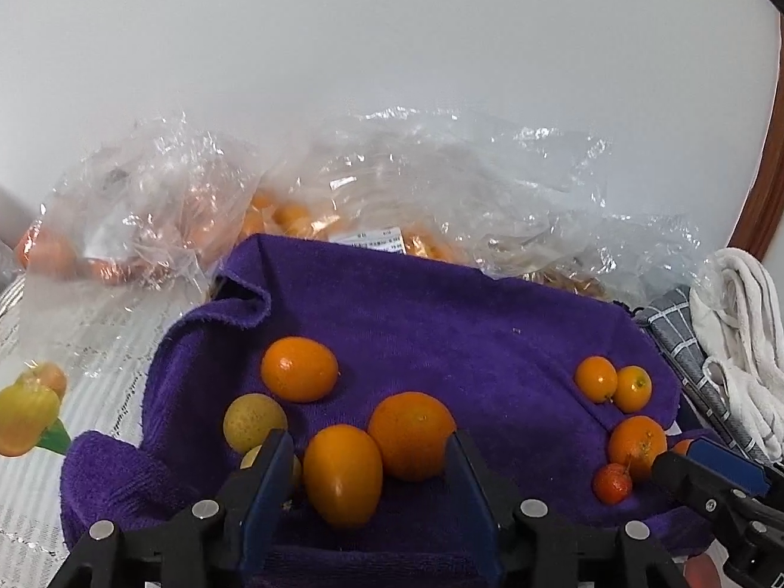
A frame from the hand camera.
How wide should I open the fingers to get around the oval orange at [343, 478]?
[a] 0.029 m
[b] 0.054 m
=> [a] 0.029 m
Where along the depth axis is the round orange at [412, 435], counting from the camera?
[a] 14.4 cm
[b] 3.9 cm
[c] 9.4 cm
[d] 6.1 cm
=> [a] 14.4 cm
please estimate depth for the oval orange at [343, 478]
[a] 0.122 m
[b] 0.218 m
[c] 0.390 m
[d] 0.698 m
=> [a] 0.122 m
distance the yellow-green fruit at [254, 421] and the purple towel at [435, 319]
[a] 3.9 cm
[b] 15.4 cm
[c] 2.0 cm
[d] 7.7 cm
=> [b] 15.4 cm
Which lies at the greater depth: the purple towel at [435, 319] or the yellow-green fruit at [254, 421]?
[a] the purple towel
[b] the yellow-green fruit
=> [a] the purple towel
